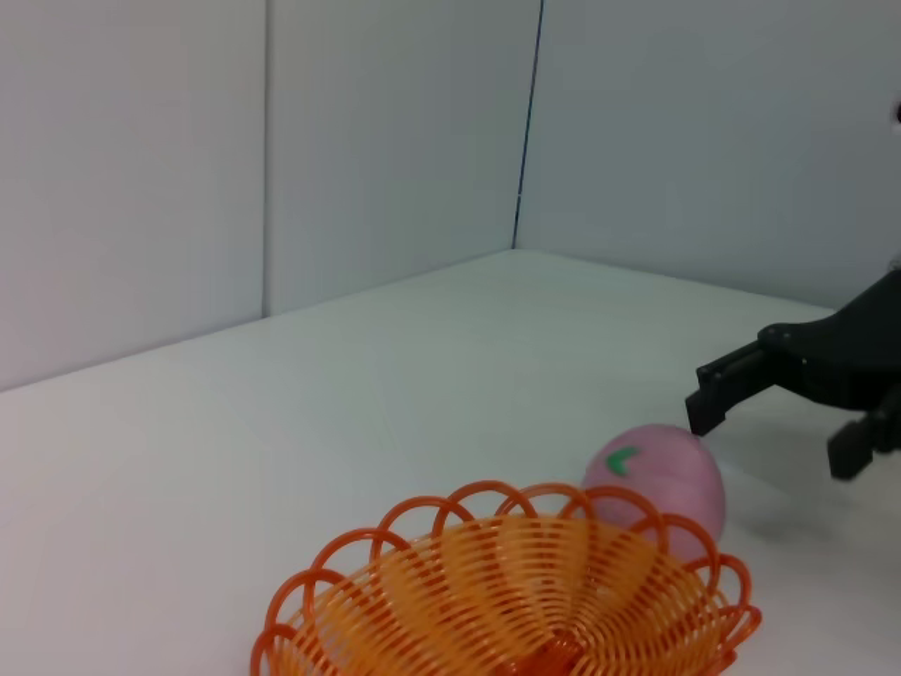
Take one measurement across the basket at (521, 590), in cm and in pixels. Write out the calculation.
True size: about 15.9 cm
Edge pixels: (292, 578), (749, 578)
Size in pixels = 749 - 292 = 457 px
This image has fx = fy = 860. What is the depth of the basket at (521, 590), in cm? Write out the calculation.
Distance = focal length * true size / size in pixels = 860 * 15.9 / 457 = 29.9 cm
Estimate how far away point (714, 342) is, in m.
0.664
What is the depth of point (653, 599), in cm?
32.4
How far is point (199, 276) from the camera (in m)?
0.569
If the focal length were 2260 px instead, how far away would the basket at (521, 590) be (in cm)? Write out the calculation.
Distance = focal length * true size / size in pixels = 2260 * 15.9 / 457 = 78.6 cm
